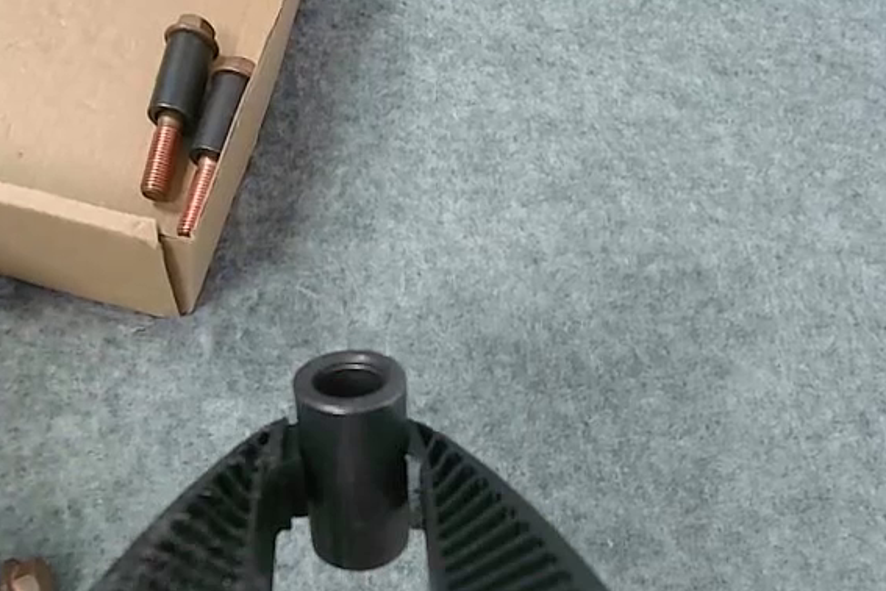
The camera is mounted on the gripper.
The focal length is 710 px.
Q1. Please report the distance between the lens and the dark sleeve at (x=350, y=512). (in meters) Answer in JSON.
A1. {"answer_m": 0.127}

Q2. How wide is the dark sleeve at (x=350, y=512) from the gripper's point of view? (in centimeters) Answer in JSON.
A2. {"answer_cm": 1.8}

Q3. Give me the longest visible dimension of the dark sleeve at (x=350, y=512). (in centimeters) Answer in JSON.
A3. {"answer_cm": 4.1}

